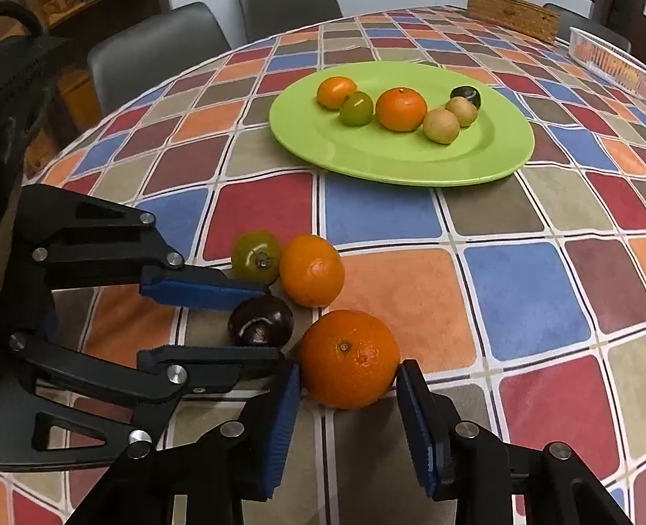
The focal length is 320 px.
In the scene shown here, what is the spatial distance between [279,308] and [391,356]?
0.168 feet

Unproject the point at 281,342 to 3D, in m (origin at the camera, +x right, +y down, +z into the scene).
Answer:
(-0.018, 0.034, 0.134)

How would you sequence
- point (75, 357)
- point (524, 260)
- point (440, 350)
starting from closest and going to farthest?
1. point (75, 357)
2. point (440, 350)
3. point (524, 260)

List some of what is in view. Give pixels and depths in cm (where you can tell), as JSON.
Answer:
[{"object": "dark plum", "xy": [260, 322], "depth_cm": 13.1}, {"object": "larger orange", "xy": [350, 359], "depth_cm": 10.7}, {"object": "white plastic basket", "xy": [616, 65]}, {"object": "green tomato", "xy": [255, 256], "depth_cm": 15.2}, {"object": "green plate", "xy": [496, 151], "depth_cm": 20.1}, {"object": "wicker box", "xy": [512, 15]}]

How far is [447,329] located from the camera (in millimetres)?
143

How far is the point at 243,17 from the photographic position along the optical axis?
30.46 inches

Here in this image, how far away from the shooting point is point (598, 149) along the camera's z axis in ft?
0.761

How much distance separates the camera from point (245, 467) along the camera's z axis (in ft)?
0.222

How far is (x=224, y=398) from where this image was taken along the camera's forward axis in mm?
134

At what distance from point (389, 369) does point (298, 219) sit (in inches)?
4.41

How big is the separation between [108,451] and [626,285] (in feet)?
0.915

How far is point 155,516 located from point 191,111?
14.49 inches

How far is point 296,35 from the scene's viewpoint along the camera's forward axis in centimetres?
48.5

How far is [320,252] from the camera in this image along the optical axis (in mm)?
144

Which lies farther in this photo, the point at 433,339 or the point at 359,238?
the point at 359,238

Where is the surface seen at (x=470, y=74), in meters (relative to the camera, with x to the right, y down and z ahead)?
(0.181, -0.244, 0.331)

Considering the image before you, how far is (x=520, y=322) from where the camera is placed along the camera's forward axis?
140 millimetres

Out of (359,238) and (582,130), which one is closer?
(359,238)
